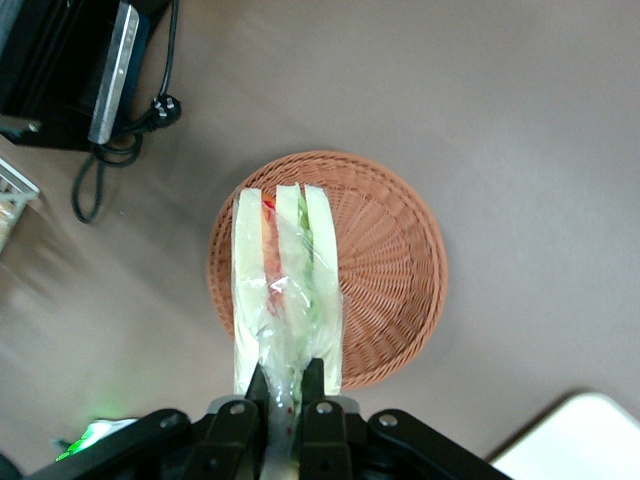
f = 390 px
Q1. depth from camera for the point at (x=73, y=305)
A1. Estimated at 607 mm.

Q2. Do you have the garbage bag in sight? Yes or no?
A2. no

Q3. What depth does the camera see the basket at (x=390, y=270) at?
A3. I'd say 491 mm.

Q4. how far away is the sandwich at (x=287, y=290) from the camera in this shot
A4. Its depth is about 156 mm.

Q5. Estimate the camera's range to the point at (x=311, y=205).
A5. 198 mm from the camera.

